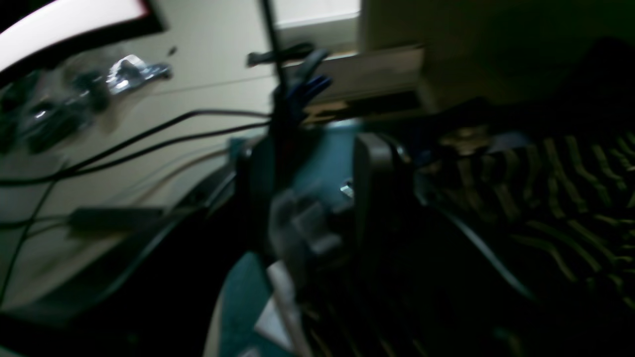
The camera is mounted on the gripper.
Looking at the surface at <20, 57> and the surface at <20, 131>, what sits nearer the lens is the surface at <20, 57>.
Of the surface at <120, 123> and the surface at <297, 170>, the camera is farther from the surface at <120, 123>.
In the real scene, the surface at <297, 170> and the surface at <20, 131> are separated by 49 centimetres, point to point.
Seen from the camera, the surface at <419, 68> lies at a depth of 41 centimetres.
